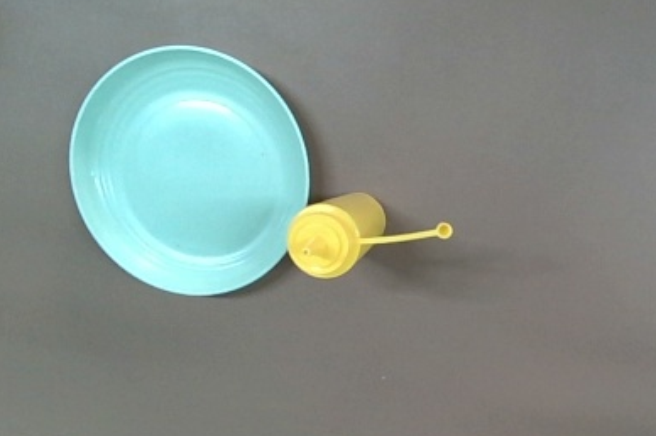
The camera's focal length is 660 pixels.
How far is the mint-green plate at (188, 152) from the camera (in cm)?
54.9
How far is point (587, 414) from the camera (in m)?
0.577
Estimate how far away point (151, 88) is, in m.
0.527
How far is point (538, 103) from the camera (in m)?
0.521
